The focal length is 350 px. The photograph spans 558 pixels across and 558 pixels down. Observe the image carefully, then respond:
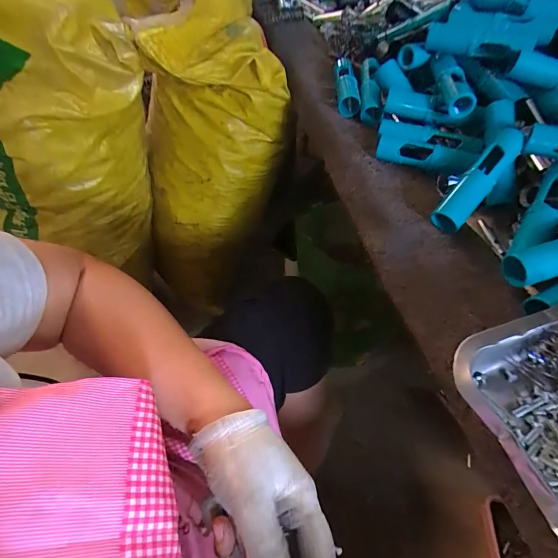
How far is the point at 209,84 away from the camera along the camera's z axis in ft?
1.839

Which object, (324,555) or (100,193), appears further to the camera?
(100,193)

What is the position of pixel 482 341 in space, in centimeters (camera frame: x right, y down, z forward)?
(14.9, 4.5, 25.7)

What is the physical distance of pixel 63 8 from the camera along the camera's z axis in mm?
416

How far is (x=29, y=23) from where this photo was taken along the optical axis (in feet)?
1.378

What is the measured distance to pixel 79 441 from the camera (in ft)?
0.631

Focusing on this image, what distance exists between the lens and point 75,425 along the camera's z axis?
0.195 metres

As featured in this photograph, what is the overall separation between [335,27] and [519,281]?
604mm

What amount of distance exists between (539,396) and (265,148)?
1.821 ft

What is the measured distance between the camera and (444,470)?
76.9 centimetres

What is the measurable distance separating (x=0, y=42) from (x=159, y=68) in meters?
0.198

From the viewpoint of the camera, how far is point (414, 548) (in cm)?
69.9

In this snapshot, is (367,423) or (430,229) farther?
(367,423)

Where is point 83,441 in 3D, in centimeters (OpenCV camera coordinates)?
(-10.7, 8.9, 19.3)

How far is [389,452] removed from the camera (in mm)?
785

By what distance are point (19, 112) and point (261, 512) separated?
0.533 metres

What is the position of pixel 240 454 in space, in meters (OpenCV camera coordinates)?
(-0.024, 0.108, 0.217)

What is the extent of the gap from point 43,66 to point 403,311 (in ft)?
1.816

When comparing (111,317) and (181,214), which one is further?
(181,214)

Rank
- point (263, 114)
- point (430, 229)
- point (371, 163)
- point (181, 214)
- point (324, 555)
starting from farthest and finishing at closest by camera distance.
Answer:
point (181, 214)
point (263, 114)
point (371, 163)
point (430, 229)
point (324, 555)

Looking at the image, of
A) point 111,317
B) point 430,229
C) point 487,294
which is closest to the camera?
point 111,317

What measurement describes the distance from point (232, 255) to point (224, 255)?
0.062 feet

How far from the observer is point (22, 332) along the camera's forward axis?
0.815 ft
